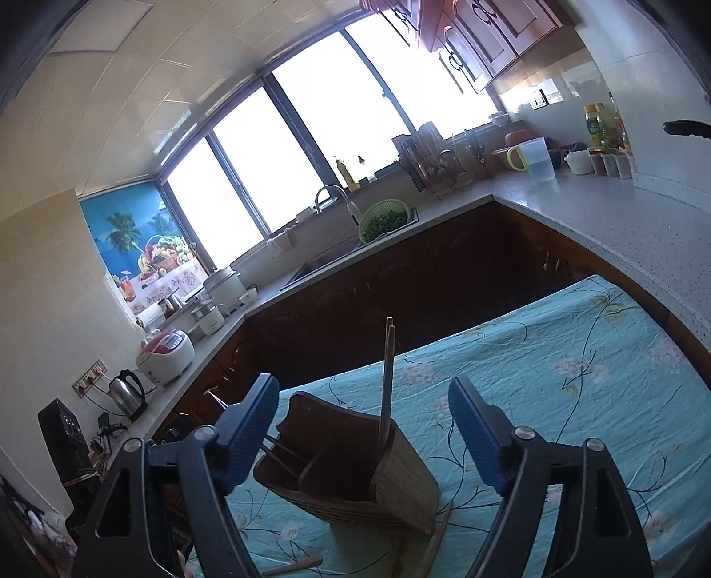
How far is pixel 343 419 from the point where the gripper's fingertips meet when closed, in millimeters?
108

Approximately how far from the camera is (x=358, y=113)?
145.1 centimetres

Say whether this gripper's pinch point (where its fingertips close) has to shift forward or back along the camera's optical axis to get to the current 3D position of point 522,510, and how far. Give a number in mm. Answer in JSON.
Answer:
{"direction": "back", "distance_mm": 84}

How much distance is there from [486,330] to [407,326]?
3.039 ft

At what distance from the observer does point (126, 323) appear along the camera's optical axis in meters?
1.207

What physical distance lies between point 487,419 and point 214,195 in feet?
7.330

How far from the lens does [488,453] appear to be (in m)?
0.074

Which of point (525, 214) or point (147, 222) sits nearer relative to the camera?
point (525, 214)

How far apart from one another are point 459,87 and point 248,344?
2090 mm

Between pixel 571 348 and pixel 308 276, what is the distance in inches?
48.22

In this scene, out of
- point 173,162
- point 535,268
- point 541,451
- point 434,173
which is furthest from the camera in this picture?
point 173,162

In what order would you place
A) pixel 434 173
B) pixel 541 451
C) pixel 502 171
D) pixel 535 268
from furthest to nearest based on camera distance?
pixel 434 173 → pixel 502 171 → pixel 535 268 → pixel 541 451

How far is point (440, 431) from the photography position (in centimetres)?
32.2

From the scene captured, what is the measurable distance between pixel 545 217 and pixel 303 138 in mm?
1547

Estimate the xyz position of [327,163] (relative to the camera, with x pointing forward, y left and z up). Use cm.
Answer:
(161.1, 21.8, 91.7)

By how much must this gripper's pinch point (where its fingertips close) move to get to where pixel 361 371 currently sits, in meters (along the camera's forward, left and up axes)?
(0.400, 0.001, -0.095)

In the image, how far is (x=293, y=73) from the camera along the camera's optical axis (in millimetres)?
1308

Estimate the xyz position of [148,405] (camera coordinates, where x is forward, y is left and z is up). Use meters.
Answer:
(0.989, 1.066, -0.506)

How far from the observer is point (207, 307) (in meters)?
1.476

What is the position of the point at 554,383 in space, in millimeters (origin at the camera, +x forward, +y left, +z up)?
(275, -247, -102)

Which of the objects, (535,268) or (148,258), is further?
(148,258)

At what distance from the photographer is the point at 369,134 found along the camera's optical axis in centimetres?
151.3

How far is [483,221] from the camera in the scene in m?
1.067

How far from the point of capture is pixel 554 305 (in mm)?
381

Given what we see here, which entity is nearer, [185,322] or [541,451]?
[541,451]

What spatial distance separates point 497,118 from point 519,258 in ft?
3.227

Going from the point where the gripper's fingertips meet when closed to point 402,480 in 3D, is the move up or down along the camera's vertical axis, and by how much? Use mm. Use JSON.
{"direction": "down", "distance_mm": 108}
